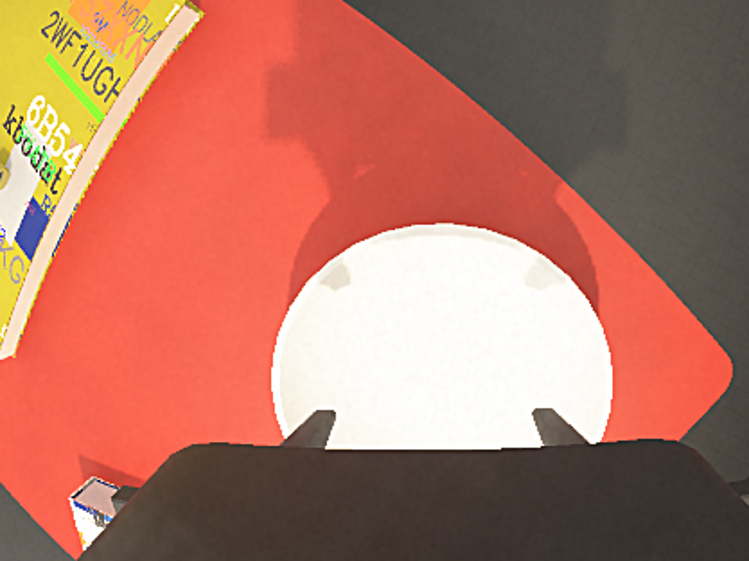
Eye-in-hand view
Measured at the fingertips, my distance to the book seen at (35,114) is 0.238 m.
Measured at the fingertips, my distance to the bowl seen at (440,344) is 0.058 m.
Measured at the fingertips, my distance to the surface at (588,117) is 0.131 m.
